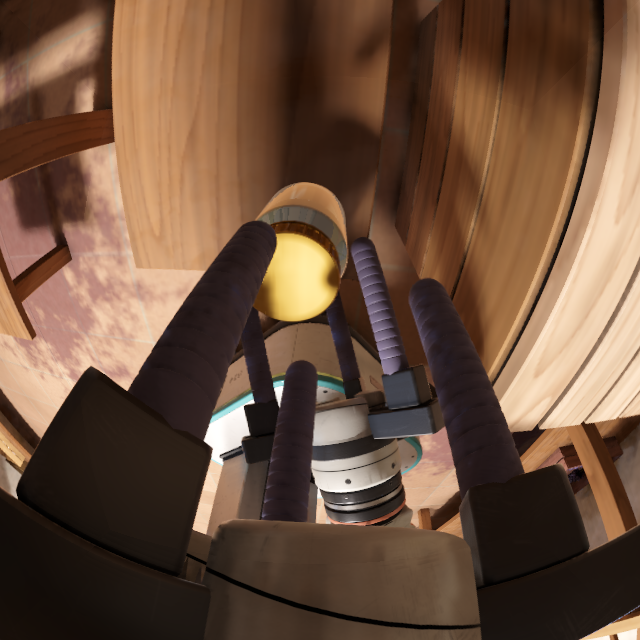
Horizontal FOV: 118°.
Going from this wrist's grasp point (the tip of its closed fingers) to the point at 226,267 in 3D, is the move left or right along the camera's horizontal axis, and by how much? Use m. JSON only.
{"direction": "left", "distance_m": 0.029}

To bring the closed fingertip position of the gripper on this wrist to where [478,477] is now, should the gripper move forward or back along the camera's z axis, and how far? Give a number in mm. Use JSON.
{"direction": "back", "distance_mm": 83}

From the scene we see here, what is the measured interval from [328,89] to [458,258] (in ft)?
0.686

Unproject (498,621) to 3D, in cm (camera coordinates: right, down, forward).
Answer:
(3.0, 5.1, 2.8)

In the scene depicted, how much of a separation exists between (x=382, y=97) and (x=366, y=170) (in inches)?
2.66

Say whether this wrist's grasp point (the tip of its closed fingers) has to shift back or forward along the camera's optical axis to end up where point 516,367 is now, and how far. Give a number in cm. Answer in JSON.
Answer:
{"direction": "forward", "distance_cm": 5.1}

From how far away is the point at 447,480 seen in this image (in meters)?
1.353

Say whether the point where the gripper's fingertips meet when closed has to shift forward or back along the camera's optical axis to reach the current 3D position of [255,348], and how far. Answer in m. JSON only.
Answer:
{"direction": "forward", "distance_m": 0.076}

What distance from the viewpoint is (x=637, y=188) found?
0.327ft

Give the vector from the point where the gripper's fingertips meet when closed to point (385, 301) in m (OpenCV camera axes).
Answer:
(0.037, -0.003, 0.053)

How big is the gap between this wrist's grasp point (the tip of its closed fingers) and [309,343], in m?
0.485

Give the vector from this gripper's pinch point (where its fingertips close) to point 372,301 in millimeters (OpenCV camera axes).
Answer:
(29, -3, 54)

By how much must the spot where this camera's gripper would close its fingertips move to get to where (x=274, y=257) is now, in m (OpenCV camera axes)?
(-0.031, -0.027, 0.035)

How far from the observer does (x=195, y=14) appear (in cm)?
15.8

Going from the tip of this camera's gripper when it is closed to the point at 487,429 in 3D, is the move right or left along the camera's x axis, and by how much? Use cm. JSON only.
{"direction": "right", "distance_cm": 3.6}

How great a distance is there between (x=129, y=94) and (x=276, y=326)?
1.844 ft

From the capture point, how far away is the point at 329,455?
0.192 metres

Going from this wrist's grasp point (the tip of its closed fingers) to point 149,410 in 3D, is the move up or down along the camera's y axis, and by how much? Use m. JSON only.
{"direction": "down", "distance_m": 0.023}

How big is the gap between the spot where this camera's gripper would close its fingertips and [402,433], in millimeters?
97

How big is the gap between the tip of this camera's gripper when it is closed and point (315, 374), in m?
0.039
